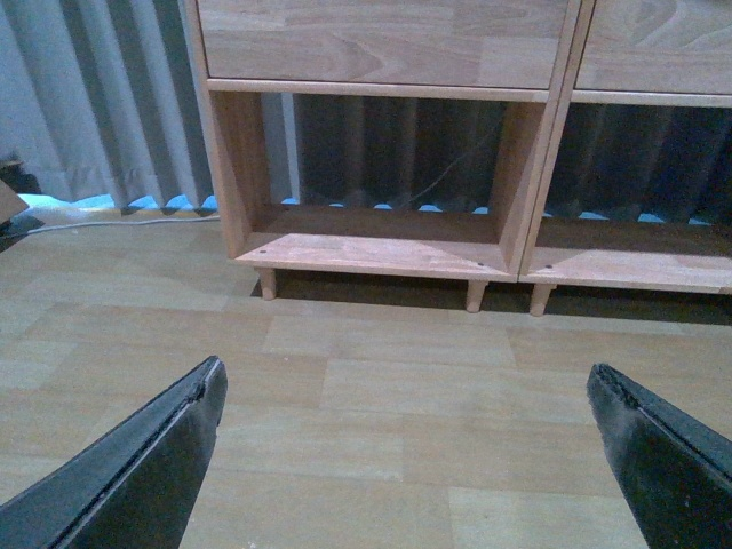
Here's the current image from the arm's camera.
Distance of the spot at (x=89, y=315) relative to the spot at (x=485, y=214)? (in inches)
roughly 37.3 inches
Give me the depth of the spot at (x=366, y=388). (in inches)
roughly 32.0 inches
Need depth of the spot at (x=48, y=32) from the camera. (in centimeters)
roughly 103.0 centimeters
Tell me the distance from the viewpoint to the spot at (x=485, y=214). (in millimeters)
roughly 1156 millimeters
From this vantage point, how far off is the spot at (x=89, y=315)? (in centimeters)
roughly 97.5 centimeters
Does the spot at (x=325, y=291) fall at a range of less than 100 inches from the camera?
yep
